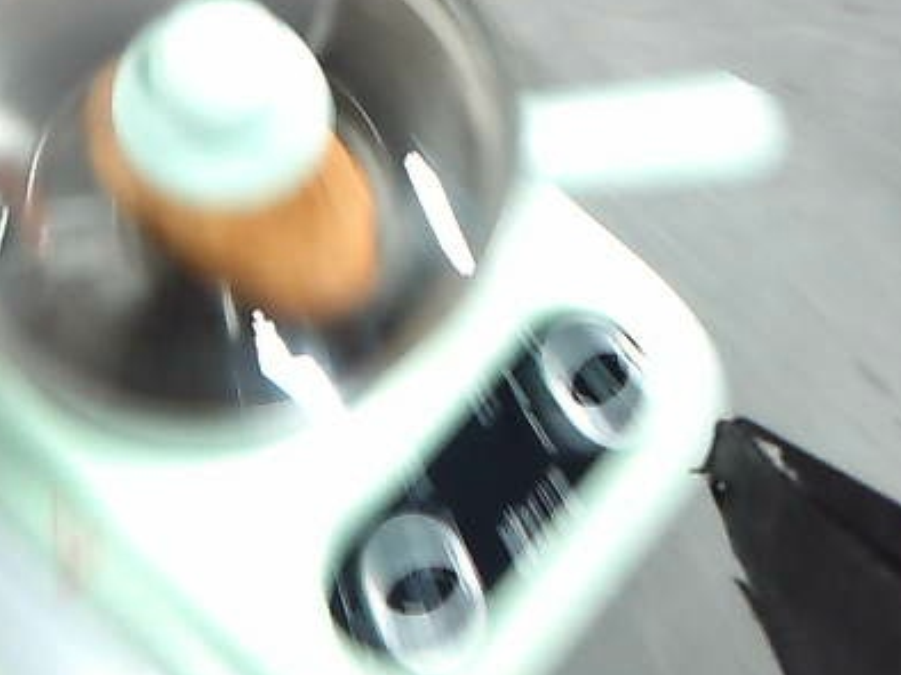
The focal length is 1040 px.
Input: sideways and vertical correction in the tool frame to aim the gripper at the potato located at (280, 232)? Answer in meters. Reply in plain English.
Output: Move 0.014 m to the left and 0.026 m down.
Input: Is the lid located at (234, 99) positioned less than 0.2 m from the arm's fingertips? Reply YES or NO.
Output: YES
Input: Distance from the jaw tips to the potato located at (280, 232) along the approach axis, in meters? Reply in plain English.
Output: Roughly 0.136 m.
